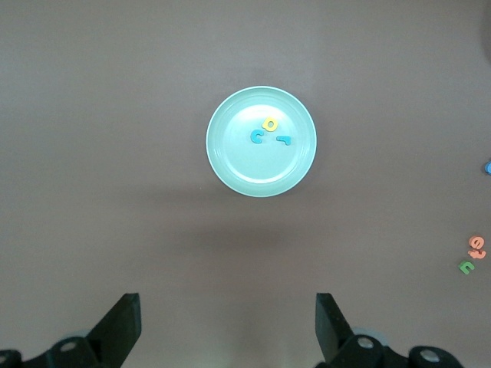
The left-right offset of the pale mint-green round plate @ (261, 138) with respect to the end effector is 0.035 metres to the right.
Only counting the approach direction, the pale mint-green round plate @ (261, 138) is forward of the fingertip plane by 0.395 metres.
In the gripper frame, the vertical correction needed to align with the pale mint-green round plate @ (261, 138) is 0.118 metres up.
